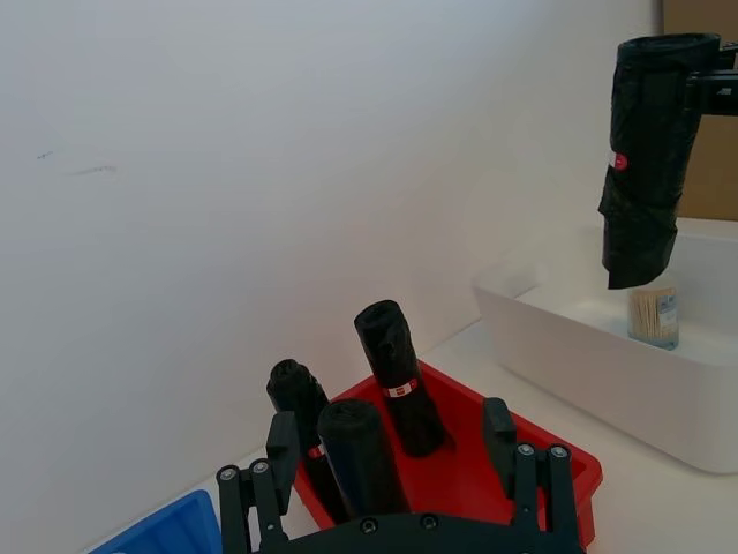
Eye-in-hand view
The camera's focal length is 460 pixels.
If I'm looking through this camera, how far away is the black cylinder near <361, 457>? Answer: ~278 mm
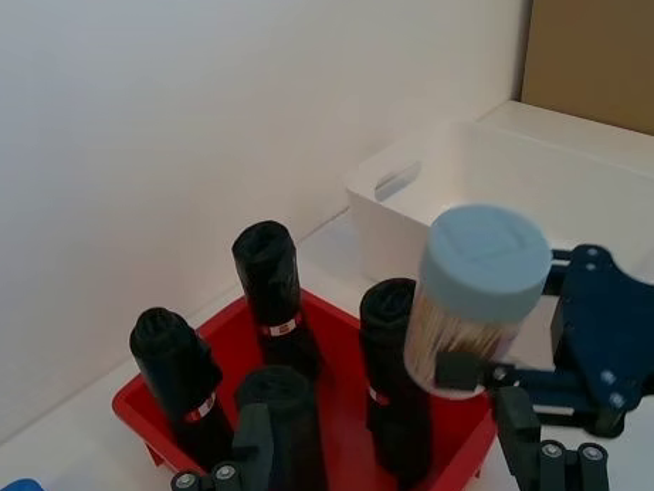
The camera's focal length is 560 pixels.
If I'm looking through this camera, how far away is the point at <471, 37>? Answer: ~804 mm
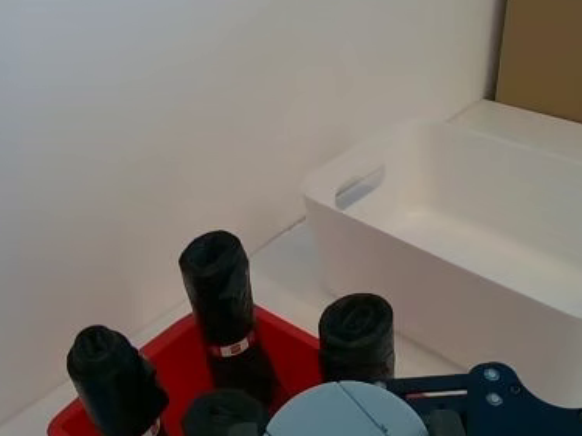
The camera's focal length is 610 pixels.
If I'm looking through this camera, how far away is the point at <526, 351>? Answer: ~443 mm
